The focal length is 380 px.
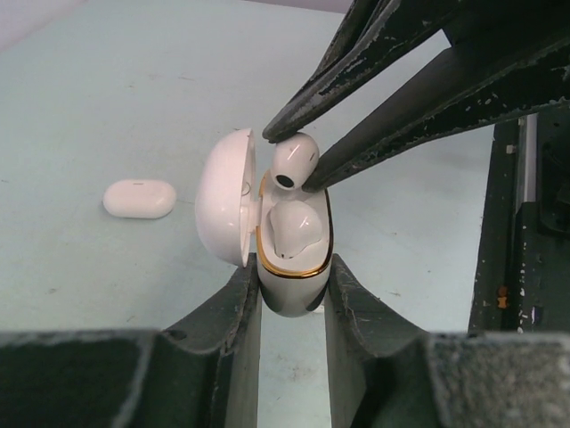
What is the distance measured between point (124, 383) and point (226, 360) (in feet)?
0.097

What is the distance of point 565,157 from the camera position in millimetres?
343

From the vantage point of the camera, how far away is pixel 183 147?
0.428 meters

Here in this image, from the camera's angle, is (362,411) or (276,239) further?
(276,239)

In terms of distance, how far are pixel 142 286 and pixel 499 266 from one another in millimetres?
302

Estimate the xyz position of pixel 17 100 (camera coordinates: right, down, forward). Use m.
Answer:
(-0.345, -0.147, 0.509)

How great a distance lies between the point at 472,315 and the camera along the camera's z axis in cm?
28.6

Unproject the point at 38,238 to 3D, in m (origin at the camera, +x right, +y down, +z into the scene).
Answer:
(-0.225, 0.022, 0.360)

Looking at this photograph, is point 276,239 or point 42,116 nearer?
point 276,239

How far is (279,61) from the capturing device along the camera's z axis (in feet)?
1.740

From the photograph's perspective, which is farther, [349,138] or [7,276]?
[7,276]

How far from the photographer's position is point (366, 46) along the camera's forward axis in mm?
95

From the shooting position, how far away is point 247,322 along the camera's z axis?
8.5 cm

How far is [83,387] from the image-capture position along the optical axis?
1.28 inches

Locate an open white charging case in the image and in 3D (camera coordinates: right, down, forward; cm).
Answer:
(296, 283), at (0.3, 1.9, 10.5)

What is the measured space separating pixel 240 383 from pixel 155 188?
0.309 metres

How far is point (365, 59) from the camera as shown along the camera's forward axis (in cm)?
9.7

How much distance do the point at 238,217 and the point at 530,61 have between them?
0.079 m
